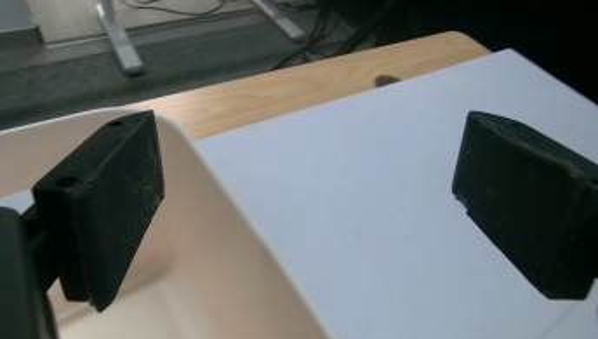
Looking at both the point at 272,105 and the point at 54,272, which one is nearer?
the point at 54,272

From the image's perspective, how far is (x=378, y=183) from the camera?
0.375 metres

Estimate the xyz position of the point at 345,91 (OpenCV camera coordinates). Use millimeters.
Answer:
(62, -106, 512)

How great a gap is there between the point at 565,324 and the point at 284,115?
0.315 meters

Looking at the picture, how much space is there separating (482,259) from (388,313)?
11.2 centimetres

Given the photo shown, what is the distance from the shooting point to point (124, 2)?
1846 millimetres

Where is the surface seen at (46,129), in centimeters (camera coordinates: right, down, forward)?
(-11.3, -1.8, 16.4)

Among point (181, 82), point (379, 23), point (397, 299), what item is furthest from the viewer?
point (379, 23)

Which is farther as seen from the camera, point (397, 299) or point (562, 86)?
point (562, 86)

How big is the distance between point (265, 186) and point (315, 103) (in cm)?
17.8

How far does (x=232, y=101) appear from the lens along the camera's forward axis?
0.453 metres

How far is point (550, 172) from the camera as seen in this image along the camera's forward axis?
0.075 meters

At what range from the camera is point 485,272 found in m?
0.331

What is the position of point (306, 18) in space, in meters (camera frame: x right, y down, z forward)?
(0.042, -0.845, 2.098)

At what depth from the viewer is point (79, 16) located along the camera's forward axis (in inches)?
66.73

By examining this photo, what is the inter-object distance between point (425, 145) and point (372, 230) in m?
0.145

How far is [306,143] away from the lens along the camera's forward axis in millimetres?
392

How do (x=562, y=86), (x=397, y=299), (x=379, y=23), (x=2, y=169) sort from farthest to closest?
(x=379, y=23), (x=562, y=86), (x=397, y=299), (x=2, y=169)

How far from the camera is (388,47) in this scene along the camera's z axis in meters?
0.612

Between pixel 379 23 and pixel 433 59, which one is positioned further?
pixel 379 23

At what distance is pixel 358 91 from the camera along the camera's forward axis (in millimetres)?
518

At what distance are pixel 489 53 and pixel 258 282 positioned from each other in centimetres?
65.2

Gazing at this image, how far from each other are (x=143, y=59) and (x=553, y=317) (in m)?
1.635
